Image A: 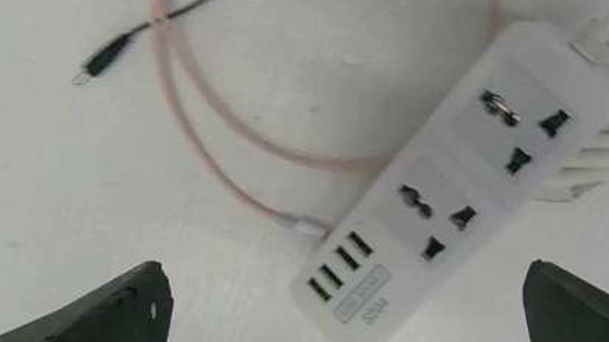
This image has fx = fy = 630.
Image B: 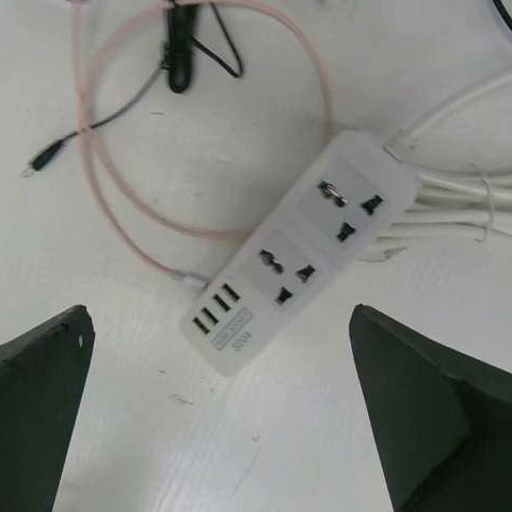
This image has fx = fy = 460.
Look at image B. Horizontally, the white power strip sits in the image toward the right.
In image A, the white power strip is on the right.
